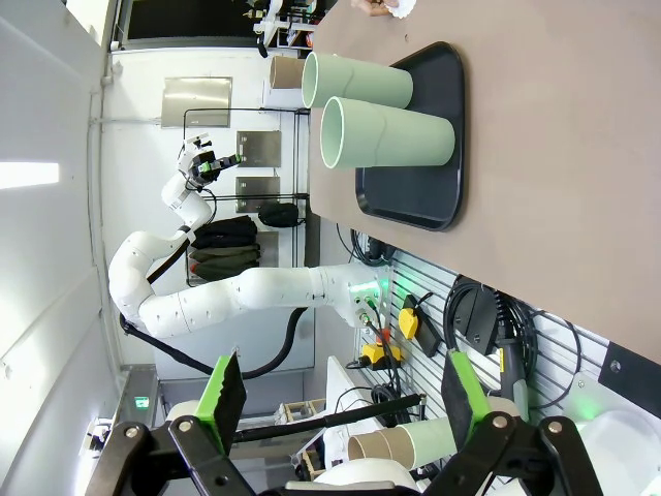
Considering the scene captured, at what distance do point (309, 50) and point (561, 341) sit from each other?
381.9 cm

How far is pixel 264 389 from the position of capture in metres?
4.73

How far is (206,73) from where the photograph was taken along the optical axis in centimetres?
385.8

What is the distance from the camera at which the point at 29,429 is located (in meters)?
1.73

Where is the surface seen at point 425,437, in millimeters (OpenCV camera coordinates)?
(161, 310, 583)

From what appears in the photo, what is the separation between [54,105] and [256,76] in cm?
236.7

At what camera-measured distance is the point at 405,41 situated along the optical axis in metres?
0.54

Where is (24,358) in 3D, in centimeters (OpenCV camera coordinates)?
(-203.0, 66.4, 181.3)

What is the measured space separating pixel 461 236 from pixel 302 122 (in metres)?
4.18

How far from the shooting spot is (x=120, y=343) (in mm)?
4178

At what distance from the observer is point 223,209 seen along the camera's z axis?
13.825 feet

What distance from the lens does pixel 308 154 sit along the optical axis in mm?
4388

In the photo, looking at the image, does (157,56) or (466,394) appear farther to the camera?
(157,56)

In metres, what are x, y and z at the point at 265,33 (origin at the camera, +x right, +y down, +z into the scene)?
(-0.610, -2.079, 3.022)

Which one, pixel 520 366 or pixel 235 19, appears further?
pixel 235 19

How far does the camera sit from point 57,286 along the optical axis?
8.683 ft

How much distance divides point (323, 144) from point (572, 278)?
33.7 centimetres

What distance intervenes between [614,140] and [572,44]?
10.2 cm

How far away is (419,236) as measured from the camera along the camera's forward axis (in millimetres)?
557

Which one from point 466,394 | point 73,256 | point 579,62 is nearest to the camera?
point 466,394

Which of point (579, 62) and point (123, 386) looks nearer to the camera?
point (579, 62)

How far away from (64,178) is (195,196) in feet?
8.85

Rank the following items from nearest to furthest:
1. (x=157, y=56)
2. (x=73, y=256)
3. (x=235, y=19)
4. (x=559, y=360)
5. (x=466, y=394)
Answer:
1. (x=466, y=394)
2. (x=559, y=360)
3. (x=73, y=256)
4. (x=157, y=56)
5. (x=235, y=19)
